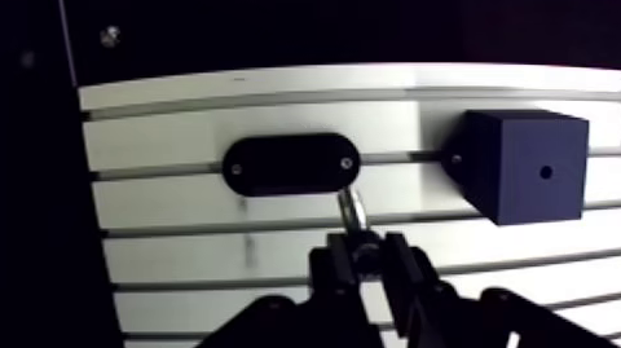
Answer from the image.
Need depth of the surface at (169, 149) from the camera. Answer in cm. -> 37.6 cm
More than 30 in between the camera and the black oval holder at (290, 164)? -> No
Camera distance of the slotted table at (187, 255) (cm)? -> 39.5 cm
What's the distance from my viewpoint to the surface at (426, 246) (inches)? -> 16.0 in
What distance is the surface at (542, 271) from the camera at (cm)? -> 41.7 cm
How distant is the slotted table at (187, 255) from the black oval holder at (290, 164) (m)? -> 0.116 m
